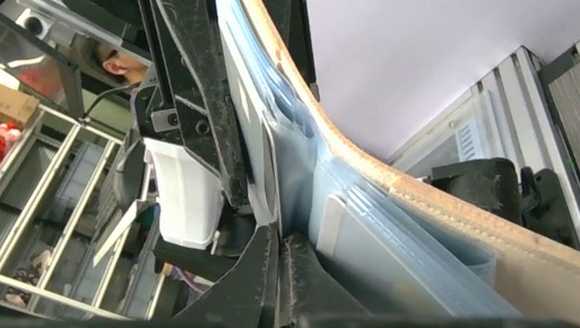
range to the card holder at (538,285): 8.9 cm
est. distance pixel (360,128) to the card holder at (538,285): 72.1 cm
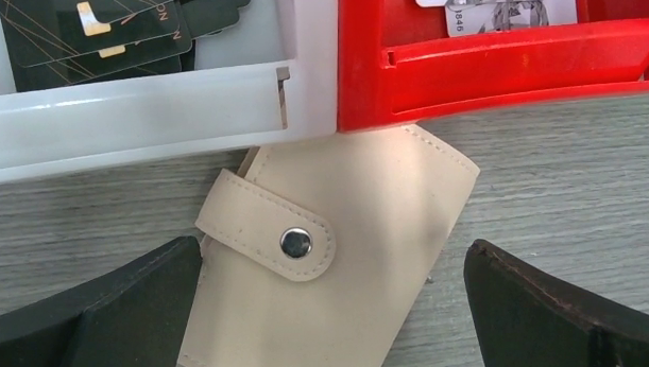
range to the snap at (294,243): 14.4 cm
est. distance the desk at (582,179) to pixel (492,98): 7.0 cm
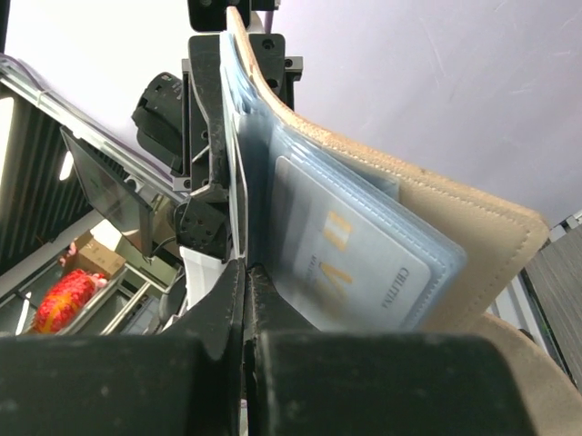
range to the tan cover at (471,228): 9.6 cm
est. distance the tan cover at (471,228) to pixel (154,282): 441.8 cm
